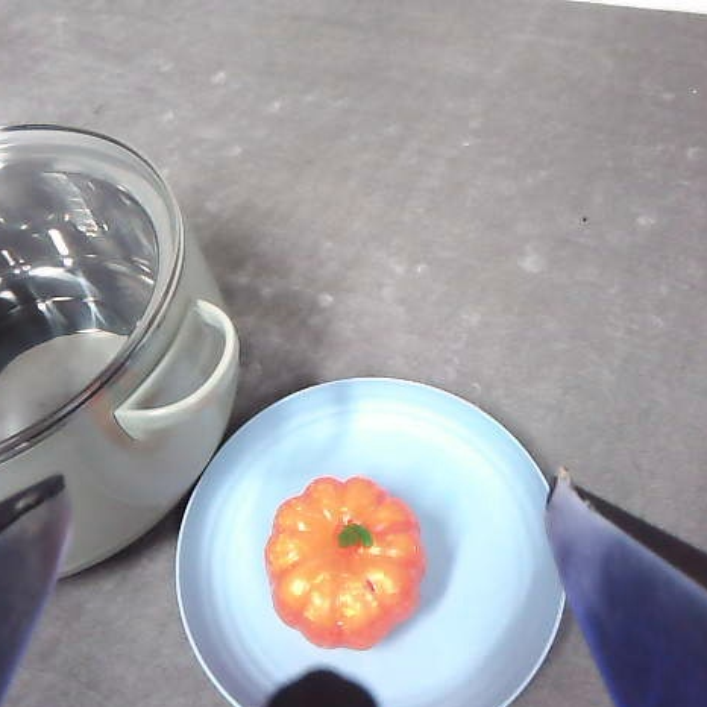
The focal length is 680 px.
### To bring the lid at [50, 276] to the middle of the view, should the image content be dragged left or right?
Right

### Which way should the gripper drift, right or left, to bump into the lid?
Left

